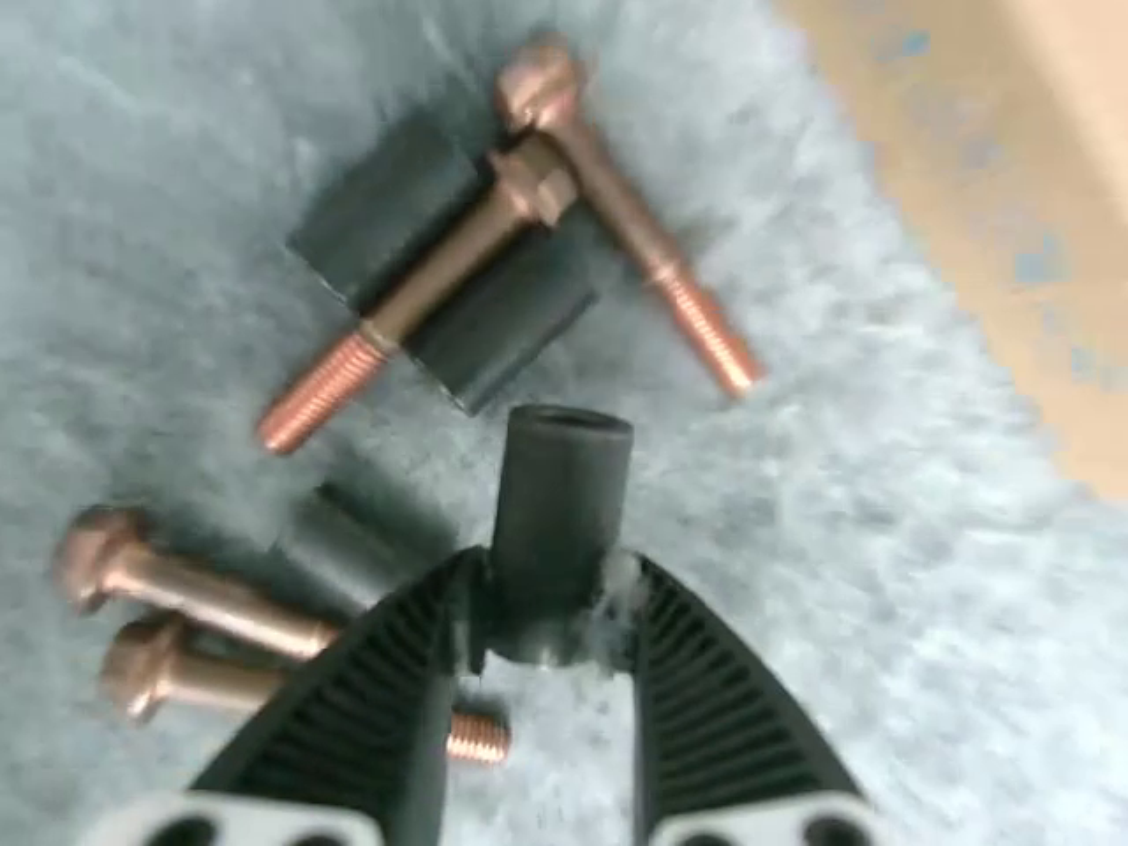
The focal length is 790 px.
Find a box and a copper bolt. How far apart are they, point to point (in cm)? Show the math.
Box: at (989, 104), depth: about 13.2 cm
Copper bolt: at (541, 80), depth: about 13.8 cm
Gap across the image: about 7.5 cm
Depth gap = 13.8 - 13.2 = 0.6 cm
Distance = sqrt(gap across the image^2 + depth gap^2) = sqrt(7.5^2 + 0.6^2) = 7.5 cm
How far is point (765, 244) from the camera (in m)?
0.159
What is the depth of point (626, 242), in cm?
15.0
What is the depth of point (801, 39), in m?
0.156
